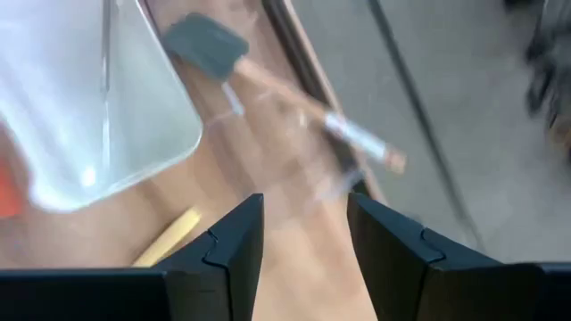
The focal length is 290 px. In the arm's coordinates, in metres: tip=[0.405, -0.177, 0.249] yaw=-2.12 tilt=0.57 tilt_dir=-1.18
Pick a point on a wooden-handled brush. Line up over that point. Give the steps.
Wooden-handled brush: at (268, 85)
Where the gripper would land: (216, 192)
Gap right in the image ≈ 0.045 m
Gap up in the image ≈ 0.118 m
Image right, in the arm's axes = (cos(yaw), sin(yaw)) = (cos(-2.12), sin(-2.12)) = (-0.522, -0.853)
Image up, in the arm's axes = (-sin(yaw), cos(yaw)) = (0.853, -0.522)
Move = gap right × image right + gap up × image up = 0.045 × (-0.522, -0.853) + 0.118 × (0.853, -0.522) = (0.077, -0.100) m
Goal = tip + move = (0.405, -0.177) + (0.077, -0.100) = (0.482, -0.277) m
Distance to move = √(0.077² + (-0.100)²) = 0.126 m
Already lined up (within 0.02 m)? 0.126 ≥ 0.02, so no
